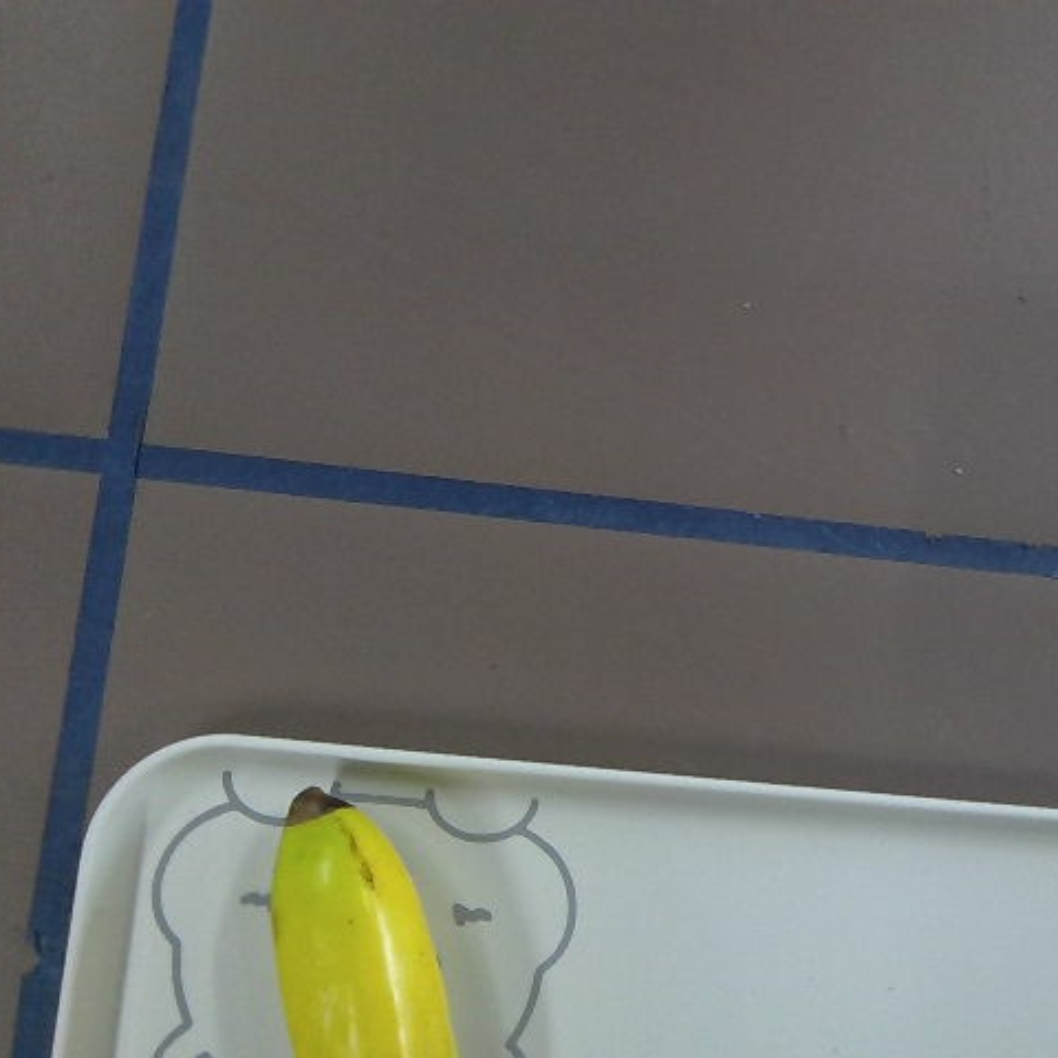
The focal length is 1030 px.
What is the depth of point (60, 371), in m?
0.29
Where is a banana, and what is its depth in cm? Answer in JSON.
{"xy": [355, 957], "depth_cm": 25.0}
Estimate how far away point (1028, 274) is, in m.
0.32
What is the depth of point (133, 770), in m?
0.27
